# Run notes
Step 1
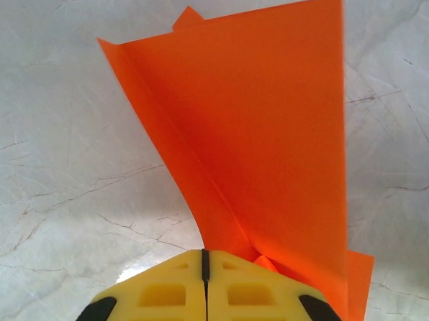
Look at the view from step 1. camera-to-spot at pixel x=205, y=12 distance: 0.125 m.
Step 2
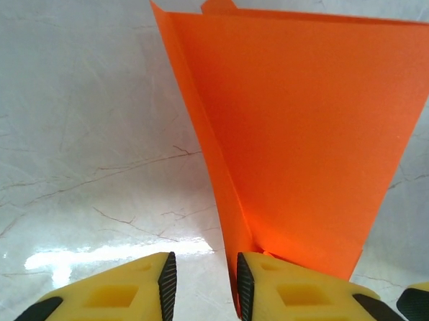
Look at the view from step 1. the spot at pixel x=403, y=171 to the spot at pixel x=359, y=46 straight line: 0.065 m.
